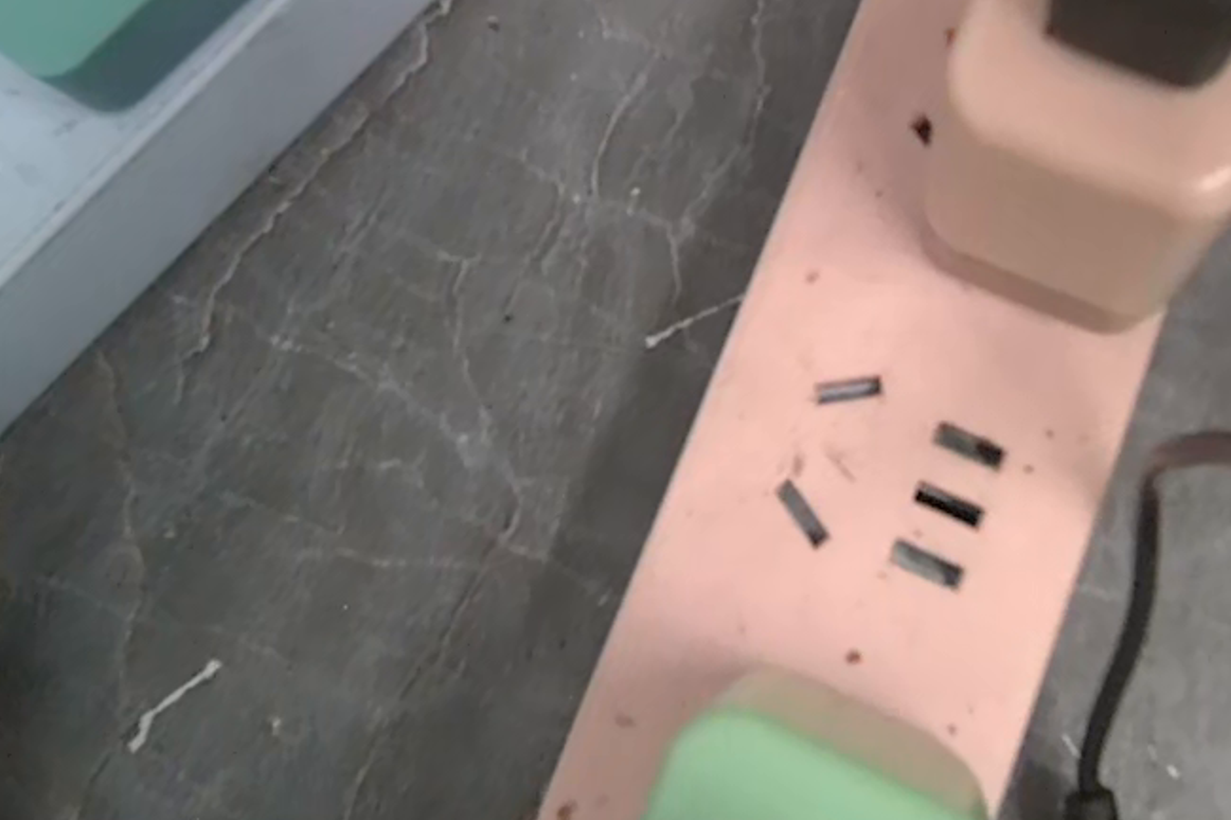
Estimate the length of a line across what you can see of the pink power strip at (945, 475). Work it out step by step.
Physical size ≈ 4.4 cm
Edge pixels: (710, 381), (1090, 533)
Size in the image = √((1090 - 710)² + (533 - 381)²) = 409 px
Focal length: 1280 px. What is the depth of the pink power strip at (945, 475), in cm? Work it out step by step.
Depth = focal length · physical size / size in the image = 1280 · 4.4 / 409 = 13.8 cm
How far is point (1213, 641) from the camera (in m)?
0.158
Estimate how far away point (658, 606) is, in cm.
13.9
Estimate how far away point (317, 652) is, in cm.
17.1
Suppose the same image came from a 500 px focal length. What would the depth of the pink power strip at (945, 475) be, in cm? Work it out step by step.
Depth = focal length · physical size / size in the image = 500 · 4.4 / 409 = 5.4 cm
